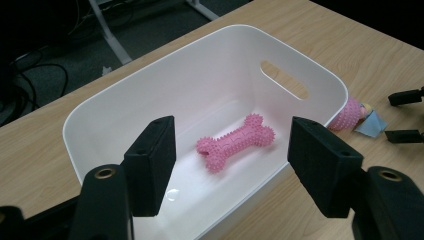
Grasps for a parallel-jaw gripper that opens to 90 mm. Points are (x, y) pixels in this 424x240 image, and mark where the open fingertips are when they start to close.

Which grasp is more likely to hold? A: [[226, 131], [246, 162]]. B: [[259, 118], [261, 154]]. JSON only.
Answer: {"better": "A", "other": "blocked"}

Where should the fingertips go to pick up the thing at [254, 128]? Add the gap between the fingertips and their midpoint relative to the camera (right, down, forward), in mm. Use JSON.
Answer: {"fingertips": [[227, 126], [243, 169]], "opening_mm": 80, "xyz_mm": [37, 42, 345]}

